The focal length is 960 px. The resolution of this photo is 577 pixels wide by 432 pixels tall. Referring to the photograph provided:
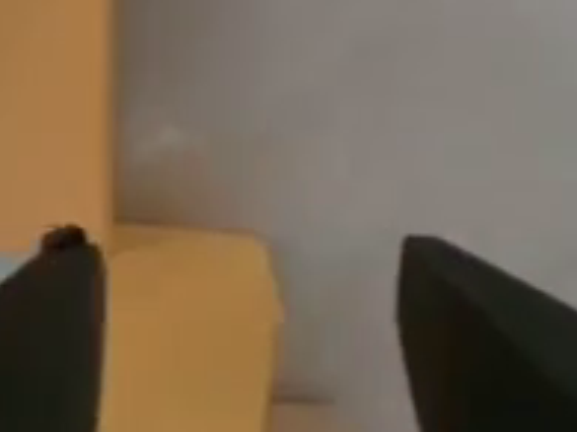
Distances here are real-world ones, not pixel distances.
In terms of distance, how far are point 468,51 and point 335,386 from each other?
0.234 feet

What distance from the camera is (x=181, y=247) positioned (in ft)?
0.533

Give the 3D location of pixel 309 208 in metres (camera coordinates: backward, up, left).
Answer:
(-0.181, 0.002, -0.003)

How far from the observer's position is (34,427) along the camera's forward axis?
72mm

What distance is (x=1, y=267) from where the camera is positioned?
0.177 metres

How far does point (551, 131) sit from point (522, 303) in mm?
98

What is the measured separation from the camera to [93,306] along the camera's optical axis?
92 mm

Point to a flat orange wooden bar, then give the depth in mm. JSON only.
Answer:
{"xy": [4, 36], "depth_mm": 132}

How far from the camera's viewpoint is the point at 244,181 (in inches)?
6.98

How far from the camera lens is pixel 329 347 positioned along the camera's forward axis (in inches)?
7.66

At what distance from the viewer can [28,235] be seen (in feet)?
0.472

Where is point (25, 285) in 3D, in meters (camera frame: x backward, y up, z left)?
(-0.087, -0.006, 0.024)

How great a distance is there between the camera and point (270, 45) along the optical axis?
167mm

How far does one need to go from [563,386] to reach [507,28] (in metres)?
0.109
